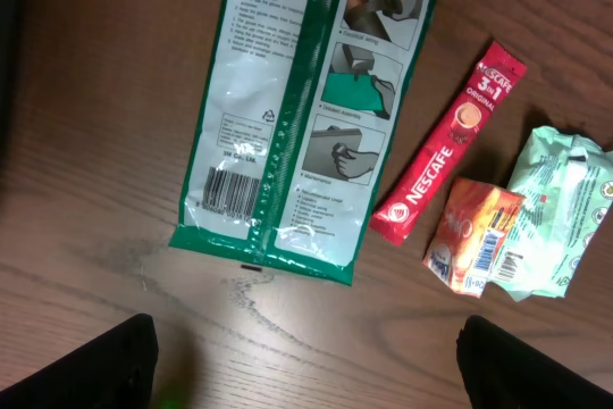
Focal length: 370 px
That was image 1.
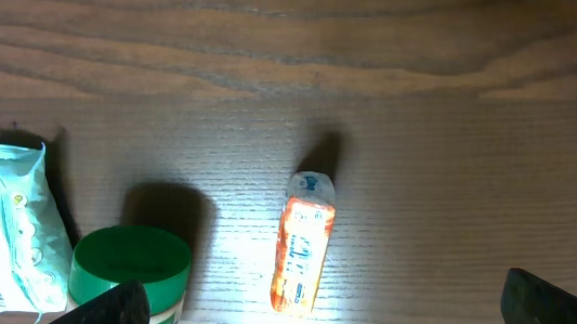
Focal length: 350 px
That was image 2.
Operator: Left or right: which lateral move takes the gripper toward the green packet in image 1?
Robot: right
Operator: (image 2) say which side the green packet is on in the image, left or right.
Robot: left
